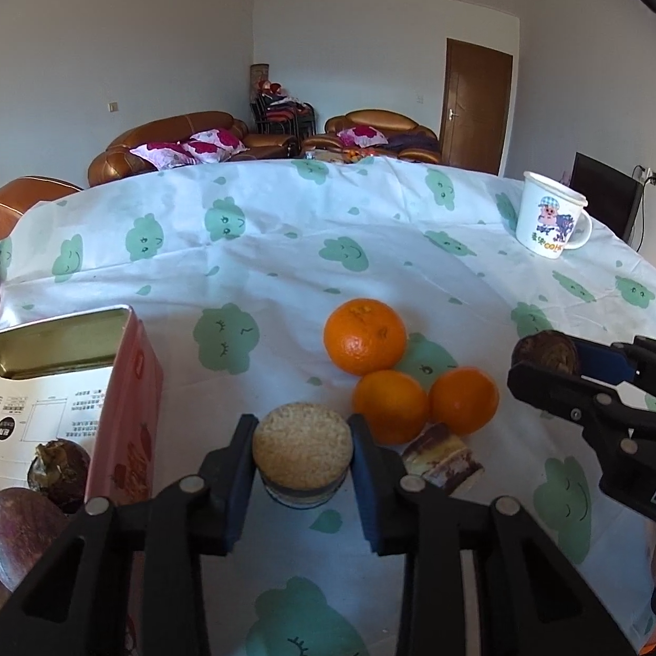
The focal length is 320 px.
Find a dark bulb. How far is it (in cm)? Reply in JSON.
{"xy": [60, 475], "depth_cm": 10.4}
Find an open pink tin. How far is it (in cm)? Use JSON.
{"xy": [49, 330], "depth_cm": 15.5}
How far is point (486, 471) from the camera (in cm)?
13.3
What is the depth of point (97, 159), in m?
1.846
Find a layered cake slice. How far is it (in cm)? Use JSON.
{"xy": [443, 459], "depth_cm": 11.1}
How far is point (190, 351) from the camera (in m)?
0.194
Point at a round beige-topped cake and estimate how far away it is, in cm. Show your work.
Position in the image: (302, 446)
Edge pixels: (252, 446), (352, 446)
Apparent size = 352 - 252 = 100 px
Actual size ≈ 3.3 cm
Distance = focal length * actual size / apparent size = 320 * 3.3 / 100 = 10.6 cm
